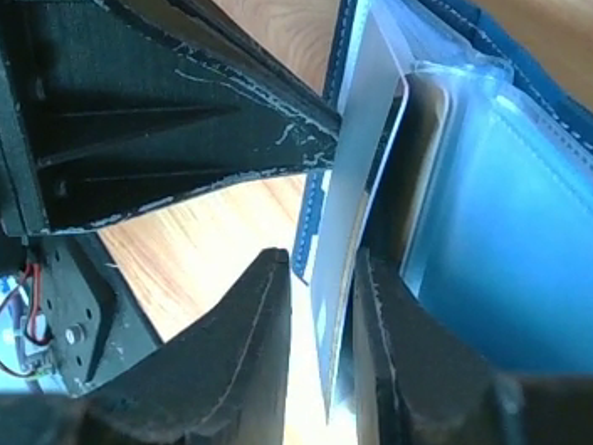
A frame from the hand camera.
Which is the closer of the two, point [509, 81] or point [236, 177]? Point [509, 81].
how far apart point [78, 89] and point [427, 402] 11.7 cm.
Which is closest to the camera between point [78, 89] and point [170, 350]? Point [170, 350].
